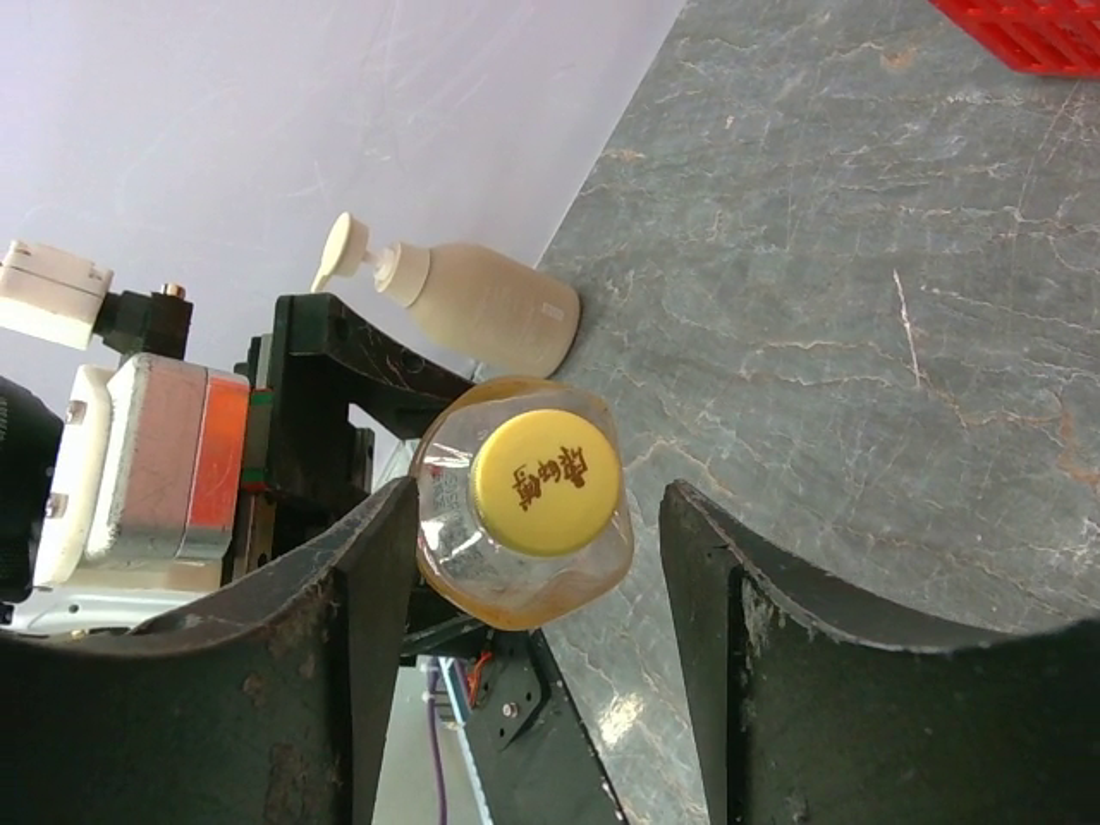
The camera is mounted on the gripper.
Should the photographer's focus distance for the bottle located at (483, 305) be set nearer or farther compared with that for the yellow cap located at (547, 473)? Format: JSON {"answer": "farther"}
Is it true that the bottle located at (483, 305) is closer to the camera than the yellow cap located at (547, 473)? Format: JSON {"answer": "no"}
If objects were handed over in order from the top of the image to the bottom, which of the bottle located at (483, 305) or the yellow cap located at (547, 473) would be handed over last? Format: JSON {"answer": "the yellow cap"}
